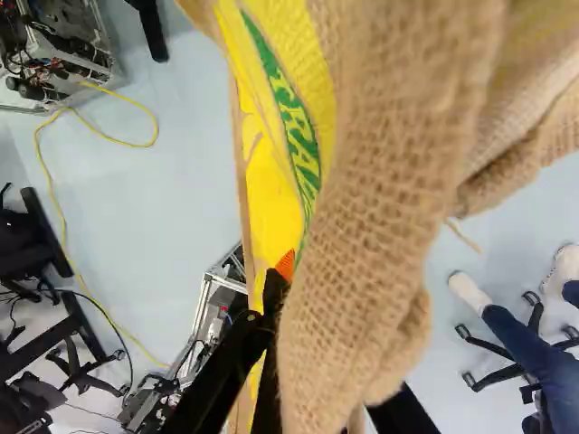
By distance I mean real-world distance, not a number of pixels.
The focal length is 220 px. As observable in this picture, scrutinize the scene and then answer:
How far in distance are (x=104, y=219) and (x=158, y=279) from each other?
0.47 metres

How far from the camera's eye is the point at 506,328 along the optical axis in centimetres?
89.4

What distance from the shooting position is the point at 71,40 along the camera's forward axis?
775 millimetres

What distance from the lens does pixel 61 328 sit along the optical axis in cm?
143.6

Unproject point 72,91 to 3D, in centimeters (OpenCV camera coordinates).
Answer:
(-107.7, -64.5, 99.1)

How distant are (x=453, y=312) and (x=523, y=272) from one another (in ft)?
1.31

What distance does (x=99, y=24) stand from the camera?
0.88m

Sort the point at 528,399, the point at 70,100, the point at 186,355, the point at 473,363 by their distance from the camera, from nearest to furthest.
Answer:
the point at 186,355
the point at 528,399
the point at 70,100
the point at 473,363

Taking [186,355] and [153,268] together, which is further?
[153,268]

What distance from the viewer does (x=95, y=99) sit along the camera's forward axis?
3.475 feet

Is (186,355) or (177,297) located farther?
(177,297)

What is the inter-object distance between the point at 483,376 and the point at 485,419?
1.418ft

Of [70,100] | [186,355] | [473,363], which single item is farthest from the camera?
[473,363]

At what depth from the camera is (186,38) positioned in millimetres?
944

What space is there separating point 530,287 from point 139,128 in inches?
86.50

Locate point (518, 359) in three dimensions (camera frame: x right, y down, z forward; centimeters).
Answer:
(84.4, 50.9, 78.9)

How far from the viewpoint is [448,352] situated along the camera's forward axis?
50.60 inches

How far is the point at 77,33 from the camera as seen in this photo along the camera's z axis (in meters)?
0.79

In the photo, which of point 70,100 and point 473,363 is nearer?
point 70,100

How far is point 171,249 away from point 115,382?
1.37m

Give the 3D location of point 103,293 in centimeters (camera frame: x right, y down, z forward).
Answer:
(-129.1, 44.7, 141.5)

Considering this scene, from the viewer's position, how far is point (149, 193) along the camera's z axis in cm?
117.4

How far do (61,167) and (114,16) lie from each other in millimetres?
839
